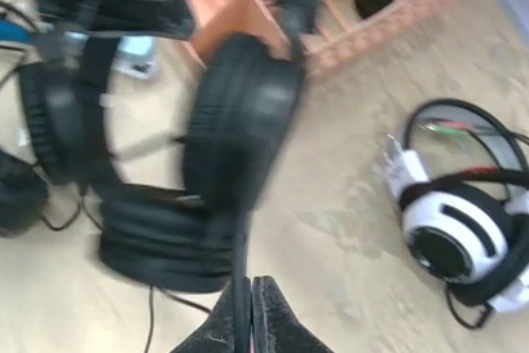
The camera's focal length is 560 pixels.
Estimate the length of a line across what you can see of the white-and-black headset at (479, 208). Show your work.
Real size ≈ 21.9 cm
Endpoints: (431, 100), (524, 307)
Apparent size = √((524 − 431)² + (307 − 100)²) = 227 px
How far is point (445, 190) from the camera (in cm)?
49.7
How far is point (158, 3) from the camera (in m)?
0.306
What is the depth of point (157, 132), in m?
0.545
